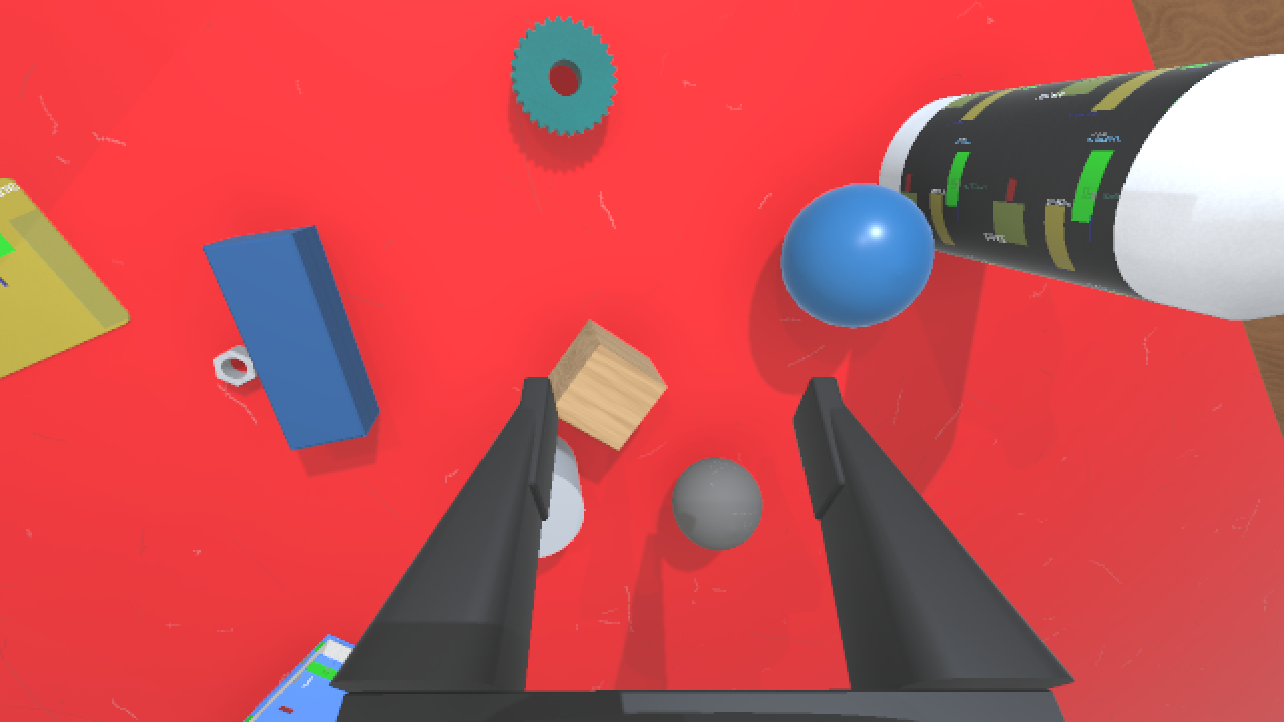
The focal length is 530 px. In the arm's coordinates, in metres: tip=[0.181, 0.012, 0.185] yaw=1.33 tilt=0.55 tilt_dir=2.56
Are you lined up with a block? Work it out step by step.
Block: at (295, 333)
Where the gripper would land: (614, 298)
Error right in the image ≈ -0.116 m
Error up in the image ≈ 0.000 m
Image right, in the arm's axes = (cos(yaw), sin(yaw)) = (cos(1.33), sin(1.33)) = (0.238, 0.971)
Image up, in the arm's axes = (-sin(yaw), cos(yaw)) = (-0.971, 0.238)
Move = error right * image right + error up * image up = -0.116 * (0.238, 0.971) + 0.000 * (-0.971, 0.238) = (-0.028, -0.113) m
Target = tip + move = (0.181, 0.012) + (-0.028, -0.113) = (0.153, -0.101) m
Distance to move = sqrt((-0.028)^2 + (-0.113)^2) = 0.116 m
Lined up (within 0.02 m)? 0.116 >= 0.02, so no
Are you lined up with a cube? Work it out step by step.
Cube: at (604, 386)
Where the gripper would land: (614, 298)
Error right in the image ≈ -0.010 m
Error up in the image ≈ -0.026 m
Image right, in the arm's axes = (cos(yaw), sin(yaw)) = (cos(1.33), sin(1.33)) = (0.238, 0.971)
Image up, in the arm's axes = (-sin(yaw), cos(yaw)) = (-0.971, 0.238)
Move = error right * image right + error up * image up = -0.010 * (0.238, 0.971) + (-0.026) * (-0.971, 0.238) = (0.023, -0.016) m
Target = tip + move = (0.181, 0.012) + (0.023, -0.016) = (0.204, -0.004) m
Distance to move = sqrt(0.023^2 + (-0.016)^2) = 0.028 m
Lined up (within 0.02 m)? 0.028 >= 0.02, so no
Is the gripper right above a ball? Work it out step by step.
Ball: at (857, 255)
Where the gripper would land: (614, 298)
Error right in the image ≈ 0.079 m
Error up in the image ≈ 0.025 m
Image right, in the arm's axes = (cos(yaw), sin(yaw)) = (cos(1.33), sin(1.33)) = (0.238, 0.971)
Image up, in the arm's axes = (-sin(yaw), cos(yaw)) = (-0.971, 0.238)
Move = error right * image right + error up * image up = 0.079 * (0.238, 0.971) + 0.025 * (-0.971, 0.238) = (-0.005, 0.083) m
Target = tip + move = (0.181, 0.012) + (-0.005, 0.083) = (0.176, 0.095) m
Distance to move = sqrt((-0.005)^2 + 0.083^2) = 0.083 m
Lined up (within 0.02 m)? 0.083 >= 0.02, so no
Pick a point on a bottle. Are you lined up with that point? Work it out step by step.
Bottle: at (1114, 183)
Where the gripper would land: (614, 298)
Error right in the image ≈ 0.119 m
Error up in the image ≈ 0.051 m
Image right, in the arm's axes = (cos(yaw), sin(yaw)) = (cos(1.33), sin(1.33)) = (0.238, 0.971)
Image up, in the arm's axes = (-sin(yaw), cos(yaw)) = (-0.971, 0.238)
Move = error right * image right + error up * image up = 0.119 * (0.238, 0.971) + 0.051 * (-0.971, 0.238) = (-0.021, 0.128) m
Target = tip + move = (0.181, 0.012) + (-0.021, 0.128) = (0.160, 0.140) m
Distance to move = sqrt((-0.021)^2 + 0.128^2) = 0.130 m
Lined up (within 0.02 m)? 0.130 >= 0.02, so no
